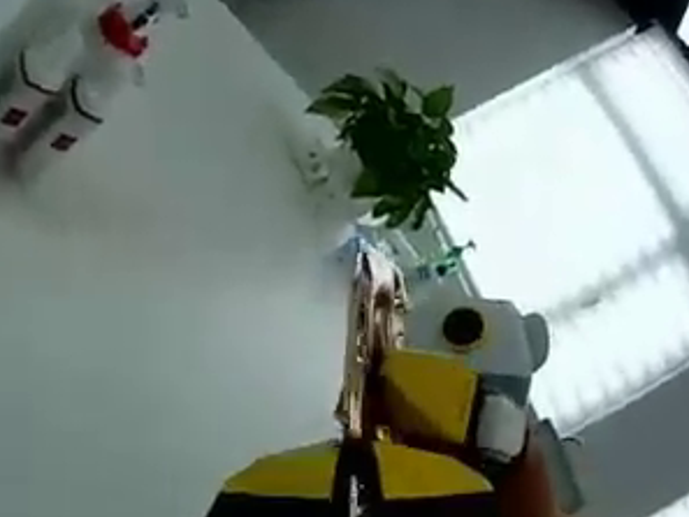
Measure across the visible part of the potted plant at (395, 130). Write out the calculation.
Actual span ~ 32.7 cm
Edge pixels: (371, 81), (433, 205)
Apparent span = sqrt((433 - 371)**2 + (205 - 81)**2) = 139 px
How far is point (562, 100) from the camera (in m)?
2.428
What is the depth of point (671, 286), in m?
2.098
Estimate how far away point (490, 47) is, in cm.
255.1
